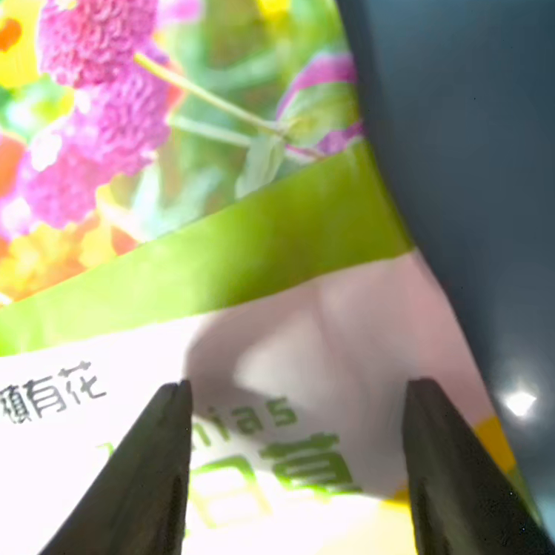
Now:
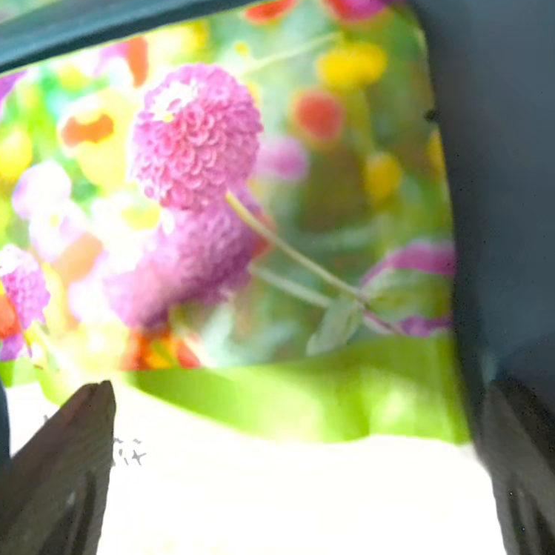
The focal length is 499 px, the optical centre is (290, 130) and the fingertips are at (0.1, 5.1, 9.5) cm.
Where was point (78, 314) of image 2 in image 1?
[5, 234]
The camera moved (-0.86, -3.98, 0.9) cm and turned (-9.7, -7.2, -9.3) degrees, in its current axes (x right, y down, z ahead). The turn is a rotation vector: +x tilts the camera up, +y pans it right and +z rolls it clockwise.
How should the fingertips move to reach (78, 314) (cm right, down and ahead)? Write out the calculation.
In image 1: (5, 234)
Lens distortion: small
Without the rotation = (5, 234) rotated by (9.7, 7.2, 9.3) degrees = (81, 106)
Disparity in y = 106 - 314 = -208 px
Pixels from centre = 106 - 130 = -24 px
Depth = (focal length · move down - pixels from centre · move ahead) / disparity = (499 · (-3.98) - (-24) · 0.9) / (-208) = (-1986.02 - (-21.6)) / (-208) = -1964.42 / (-208) = 9.4 cm
Right of the camera ≈ -4.0 cm
Down from the camera ≈ 3.3 cm
Offset = (right, down, depth) - fingertips = (-4.0, 3.3, 9.4) - (0.1, 5.1, 9.5) = (-4.1, -1.8, -0.1) cm
Between the fingers? maybe
